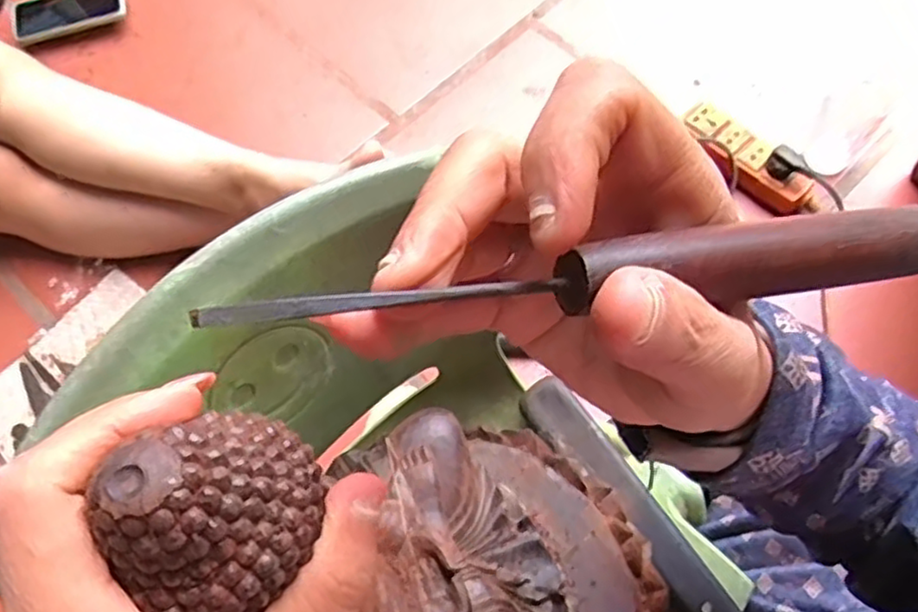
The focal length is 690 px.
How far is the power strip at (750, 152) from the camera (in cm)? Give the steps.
Opposite edges: (683, 116), (813, 211)
True size ≈ 20.6 cm
Size in pixels = √((813 - 683)² + (211 - 116)²) = 161 px
Distance = focal length · true size / size in pixels = 690 · 20.6 / 161 = 88.3 cm
